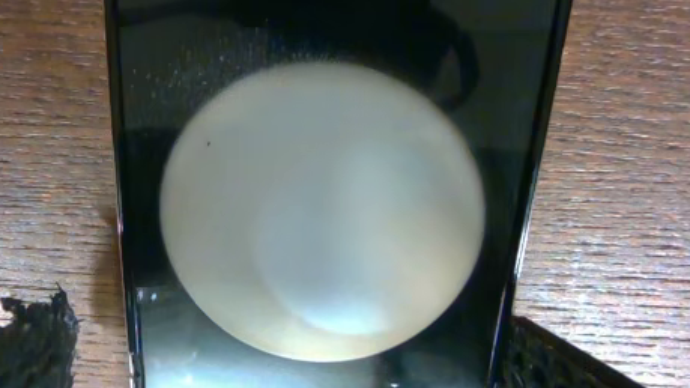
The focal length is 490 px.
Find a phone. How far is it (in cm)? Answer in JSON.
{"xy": [433, 6], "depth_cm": 7.1}
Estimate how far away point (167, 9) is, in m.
0.073
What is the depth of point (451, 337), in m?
0.087
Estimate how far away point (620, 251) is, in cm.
9.2
